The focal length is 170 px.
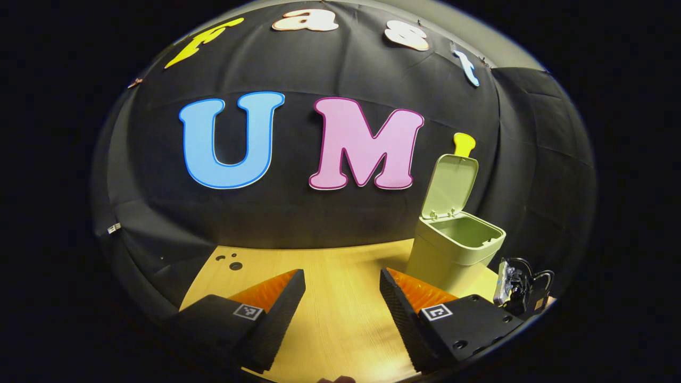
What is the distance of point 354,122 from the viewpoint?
0.439 metres

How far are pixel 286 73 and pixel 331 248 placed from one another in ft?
2.287

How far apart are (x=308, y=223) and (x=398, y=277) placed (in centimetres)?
47.2

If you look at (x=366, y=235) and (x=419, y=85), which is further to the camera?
(x=366, y=235)

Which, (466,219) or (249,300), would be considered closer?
(249,300)

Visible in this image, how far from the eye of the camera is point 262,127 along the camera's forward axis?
1.232ft

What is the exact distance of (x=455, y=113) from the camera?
1.597 ft

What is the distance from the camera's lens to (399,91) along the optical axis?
424 mm

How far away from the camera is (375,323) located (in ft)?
1.049

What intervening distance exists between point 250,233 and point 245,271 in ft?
0.524

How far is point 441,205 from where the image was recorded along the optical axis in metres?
0.415

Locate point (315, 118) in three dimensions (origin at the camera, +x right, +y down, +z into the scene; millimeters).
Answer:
(-70, -239, 412)

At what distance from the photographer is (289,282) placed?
112mm

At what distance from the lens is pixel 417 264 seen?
39.7 cm

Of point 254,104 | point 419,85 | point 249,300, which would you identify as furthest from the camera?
point 419,85

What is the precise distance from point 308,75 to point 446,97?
0.503m

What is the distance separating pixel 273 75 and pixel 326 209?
49.7cm

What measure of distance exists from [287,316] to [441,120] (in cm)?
70.8

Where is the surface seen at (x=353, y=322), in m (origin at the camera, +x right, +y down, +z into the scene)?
(0.029, 0.367, 0.324)

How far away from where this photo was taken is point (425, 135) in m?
0.507

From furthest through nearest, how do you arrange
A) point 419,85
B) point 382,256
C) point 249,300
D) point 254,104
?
point 382,256, point 419,85, point 254,104, point 249,300

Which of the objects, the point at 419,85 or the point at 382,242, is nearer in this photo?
the point at 419,85

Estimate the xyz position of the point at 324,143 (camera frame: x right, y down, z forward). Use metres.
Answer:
(-0.047, -0.168, 0.448)
